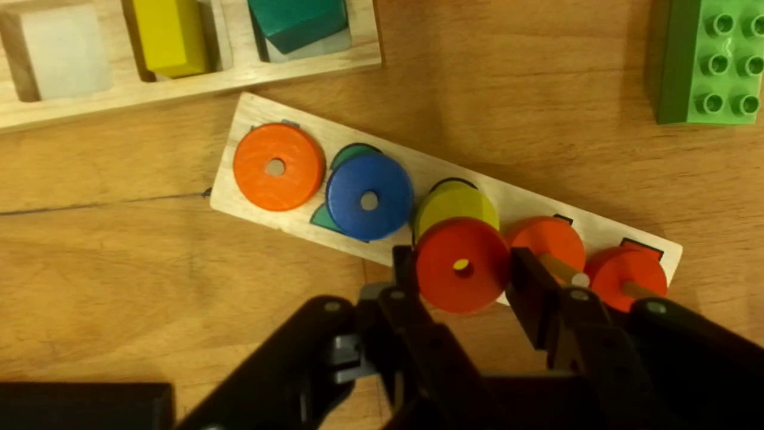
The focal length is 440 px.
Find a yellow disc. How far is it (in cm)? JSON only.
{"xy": [456, 206], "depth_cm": 18.2}
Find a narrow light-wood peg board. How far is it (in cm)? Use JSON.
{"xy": [514, 206], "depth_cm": 19.9}
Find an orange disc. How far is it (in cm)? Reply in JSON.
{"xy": [547, 239], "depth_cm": 19.0}
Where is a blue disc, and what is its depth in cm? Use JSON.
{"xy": [369, 197], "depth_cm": 18.3}
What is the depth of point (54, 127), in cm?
19.7
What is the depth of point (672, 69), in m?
0.200
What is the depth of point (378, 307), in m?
0.123
